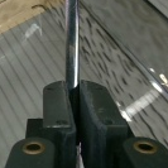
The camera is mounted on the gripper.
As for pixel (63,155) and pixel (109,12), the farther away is pixel (109,12).
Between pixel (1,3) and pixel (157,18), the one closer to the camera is pixel (157,18).
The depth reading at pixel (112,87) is 26.1 centimetres.
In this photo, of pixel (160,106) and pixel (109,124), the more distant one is pixel (160,106).
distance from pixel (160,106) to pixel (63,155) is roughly 13.6 centimetres
